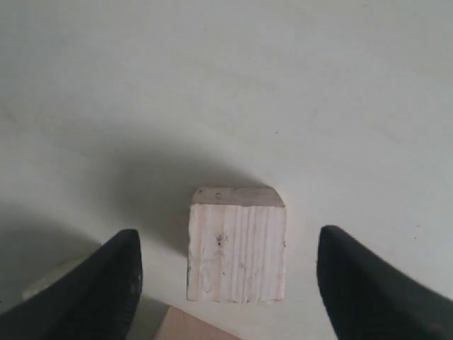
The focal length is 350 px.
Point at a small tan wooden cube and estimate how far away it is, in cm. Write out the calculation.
Location: (236, 224)
Endpoints: (189, 244), (284, 245)
Apparent size = sqrt((284 - 189)**2 + (245 - 244)**2) = 95 px
Physical size ~ 4.6 cm
Depth = focal length * physical size / apparent size = 350 * 4.6 / 95 = 16.9 cm
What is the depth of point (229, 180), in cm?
21.9
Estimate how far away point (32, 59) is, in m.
0.219
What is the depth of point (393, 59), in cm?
20.9
